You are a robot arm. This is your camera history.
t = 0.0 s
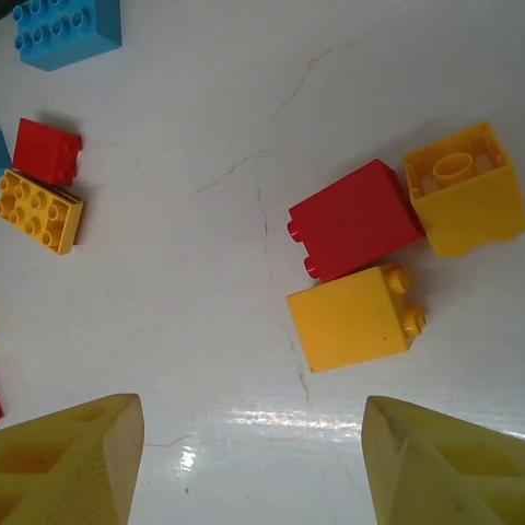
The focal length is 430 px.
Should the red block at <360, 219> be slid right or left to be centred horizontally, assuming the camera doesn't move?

left

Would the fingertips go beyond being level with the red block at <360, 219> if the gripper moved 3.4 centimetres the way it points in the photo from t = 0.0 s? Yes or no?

no

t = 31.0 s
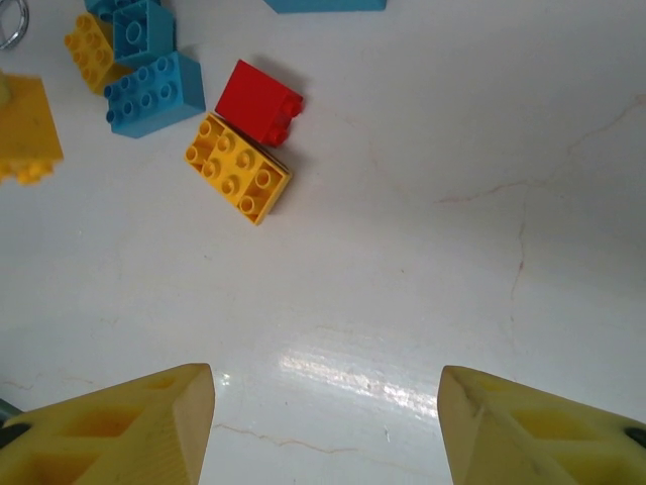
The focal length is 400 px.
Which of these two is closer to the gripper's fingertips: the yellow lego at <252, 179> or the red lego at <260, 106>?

the yellow lego

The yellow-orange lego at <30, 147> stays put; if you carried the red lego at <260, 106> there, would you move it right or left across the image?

left

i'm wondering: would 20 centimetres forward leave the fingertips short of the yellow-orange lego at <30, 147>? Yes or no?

no

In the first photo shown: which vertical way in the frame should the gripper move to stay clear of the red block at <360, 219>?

down

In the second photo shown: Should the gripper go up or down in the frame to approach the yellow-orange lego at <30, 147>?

up

